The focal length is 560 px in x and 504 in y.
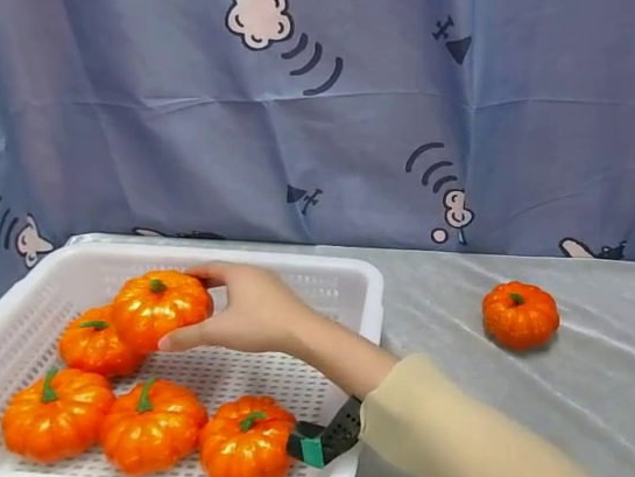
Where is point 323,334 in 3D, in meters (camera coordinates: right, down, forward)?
(0.007, 0.078, 0.435)

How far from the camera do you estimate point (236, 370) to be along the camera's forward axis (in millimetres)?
628

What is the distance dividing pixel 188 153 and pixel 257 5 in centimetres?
21.8

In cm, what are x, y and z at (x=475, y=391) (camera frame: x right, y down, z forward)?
(16.3, 17.3, 57.7)

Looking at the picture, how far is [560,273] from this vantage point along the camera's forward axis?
70.1cm

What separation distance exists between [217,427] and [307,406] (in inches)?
3.98

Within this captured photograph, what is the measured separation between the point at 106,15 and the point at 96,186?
245 millimetres

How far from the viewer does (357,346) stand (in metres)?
0.432

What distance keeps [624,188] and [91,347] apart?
0.615 meters

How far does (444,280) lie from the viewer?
2.306 feet

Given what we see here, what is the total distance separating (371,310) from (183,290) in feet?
0.559

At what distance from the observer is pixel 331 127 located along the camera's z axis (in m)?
0.689

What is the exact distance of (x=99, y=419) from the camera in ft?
1.790

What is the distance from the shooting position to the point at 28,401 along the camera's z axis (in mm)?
552

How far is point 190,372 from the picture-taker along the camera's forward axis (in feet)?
2.082

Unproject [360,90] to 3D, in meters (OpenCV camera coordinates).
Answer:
(0.050, -0.194, 0.649)

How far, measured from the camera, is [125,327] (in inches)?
20.44

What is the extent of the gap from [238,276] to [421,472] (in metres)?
0.223
